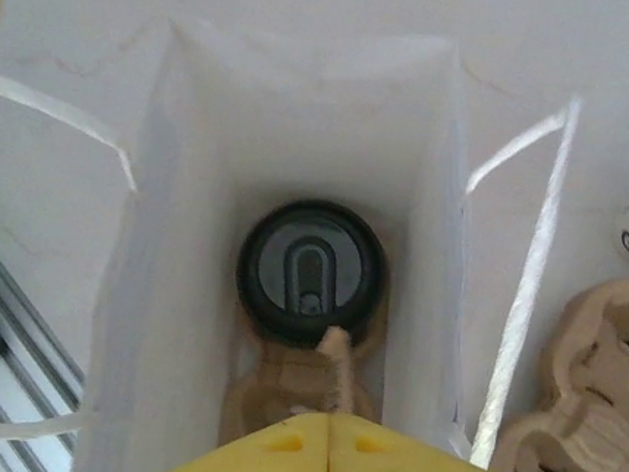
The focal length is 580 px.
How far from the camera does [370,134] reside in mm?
276

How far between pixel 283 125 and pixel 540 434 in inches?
9.98

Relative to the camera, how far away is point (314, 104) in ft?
0.846

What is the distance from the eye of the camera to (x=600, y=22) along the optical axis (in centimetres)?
52.4

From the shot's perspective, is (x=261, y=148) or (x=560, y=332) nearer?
(x=261, y=148)

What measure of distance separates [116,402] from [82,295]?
279 mm

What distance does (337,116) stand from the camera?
0.264m

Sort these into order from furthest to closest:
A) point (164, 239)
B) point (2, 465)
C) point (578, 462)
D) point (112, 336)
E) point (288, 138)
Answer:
1. point (2, 465)
2. point (578, 462)
3. point (288, 138)
4. point (164, 239)
5. point (112, 336)

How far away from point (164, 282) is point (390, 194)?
148 millimetres

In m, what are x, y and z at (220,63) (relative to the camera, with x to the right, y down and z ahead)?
(-0.039, -0.071, 0.239)

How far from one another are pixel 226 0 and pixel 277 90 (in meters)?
0.331

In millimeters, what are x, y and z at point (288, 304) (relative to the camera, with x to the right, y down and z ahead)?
(-15, 38, 324)

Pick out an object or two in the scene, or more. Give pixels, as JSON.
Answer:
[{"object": "bag", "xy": [436, 148]}, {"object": "thin wooden stick", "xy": [333, 359]}]

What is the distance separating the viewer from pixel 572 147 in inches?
19.24

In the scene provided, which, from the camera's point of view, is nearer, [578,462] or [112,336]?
[112,336]

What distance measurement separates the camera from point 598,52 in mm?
515

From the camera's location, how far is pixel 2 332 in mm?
451

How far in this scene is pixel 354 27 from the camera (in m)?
0.526
